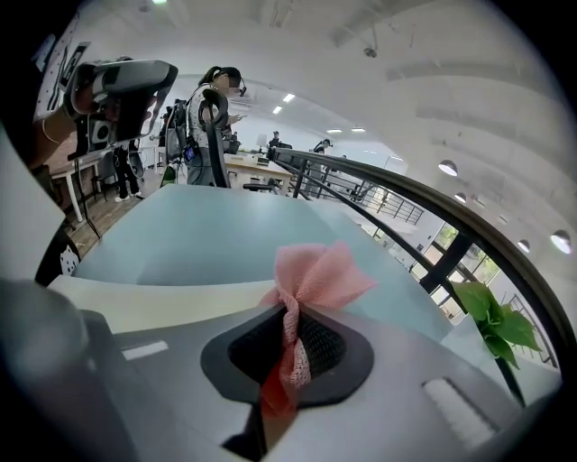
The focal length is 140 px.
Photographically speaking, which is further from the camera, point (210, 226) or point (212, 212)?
point (212, 212)

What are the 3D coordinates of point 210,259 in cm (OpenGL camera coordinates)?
(-13.0, -4.2, -21.1)

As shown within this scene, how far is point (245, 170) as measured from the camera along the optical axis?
118.4 centimetres

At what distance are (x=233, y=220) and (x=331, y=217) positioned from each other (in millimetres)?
378

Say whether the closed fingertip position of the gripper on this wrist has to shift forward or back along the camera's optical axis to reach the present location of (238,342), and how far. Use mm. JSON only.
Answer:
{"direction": "back", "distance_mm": 49}

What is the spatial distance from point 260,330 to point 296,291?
47 millimetres

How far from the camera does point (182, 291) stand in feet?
0.330

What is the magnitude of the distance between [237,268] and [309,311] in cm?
15.7

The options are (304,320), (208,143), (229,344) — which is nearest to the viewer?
(229,344)

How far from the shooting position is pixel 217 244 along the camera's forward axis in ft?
0.800

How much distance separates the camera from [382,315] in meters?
0.193

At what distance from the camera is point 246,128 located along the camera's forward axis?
4242 mm

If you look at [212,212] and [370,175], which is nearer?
[212,212]

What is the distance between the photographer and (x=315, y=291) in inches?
4.51

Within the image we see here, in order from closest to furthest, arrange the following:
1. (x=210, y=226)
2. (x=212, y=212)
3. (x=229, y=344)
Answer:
(x=229, y=344) → (x=210, y=226) → (x=212, y=212)

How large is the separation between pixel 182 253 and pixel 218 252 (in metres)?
0.064

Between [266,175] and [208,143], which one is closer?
[208,143]

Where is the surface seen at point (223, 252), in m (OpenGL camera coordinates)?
(-0.117, -0.032, -0.233)

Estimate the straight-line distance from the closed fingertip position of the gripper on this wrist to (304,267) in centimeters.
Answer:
3.5

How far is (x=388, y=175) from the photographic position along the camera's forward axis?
0.498m

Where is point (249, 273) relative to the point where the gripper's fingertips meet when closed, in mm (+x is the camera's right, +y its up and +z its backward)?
(-54, -10, -104)

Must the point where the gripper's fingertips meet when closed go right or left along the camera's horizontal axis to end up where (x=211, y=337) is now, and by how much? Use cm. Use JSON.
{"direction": "left", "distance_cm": 3.1}

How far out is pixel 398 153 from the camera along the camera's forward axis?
3079 millimetres

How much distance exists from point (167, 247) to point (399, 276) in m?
0.546

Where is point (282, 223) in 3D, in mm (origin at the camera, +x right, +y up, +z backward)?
(-14, 32, -388)

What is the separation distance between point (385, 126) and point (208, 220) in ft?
14.645

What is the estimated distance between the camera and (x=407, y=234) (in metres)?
4.650
